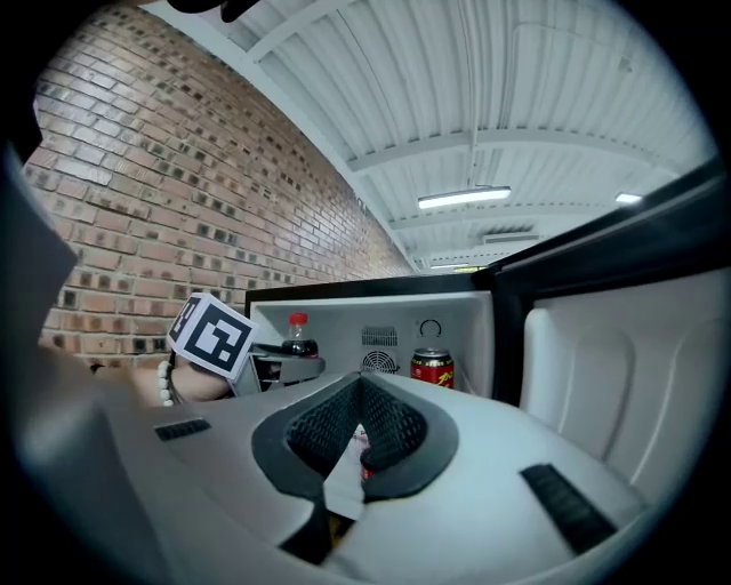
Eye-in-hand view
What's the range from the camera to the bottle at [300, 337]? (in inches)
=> The depth is 9.8 in.
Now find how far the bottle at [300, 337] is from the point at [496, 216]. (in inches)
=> roughly 133.1 in
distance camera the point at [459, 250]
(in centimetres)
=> It's roughly 336.7 cm from the lens.
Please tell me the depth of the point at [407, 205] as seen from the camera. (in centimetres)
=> 252.6 cm.
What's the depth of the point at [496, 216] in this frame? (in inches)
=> Depth: 93.1 in.
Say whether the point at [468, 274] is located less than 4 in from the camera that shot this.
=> Nope
